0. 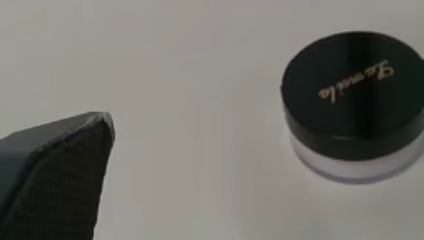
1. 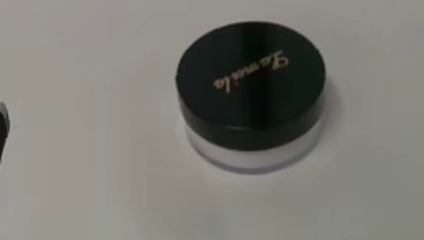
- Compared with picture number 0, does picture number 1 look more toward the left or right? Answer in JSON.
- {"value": "right"}
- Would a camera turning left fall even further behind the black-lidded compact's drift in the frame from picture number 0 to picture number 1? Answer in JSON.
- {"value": "no"}
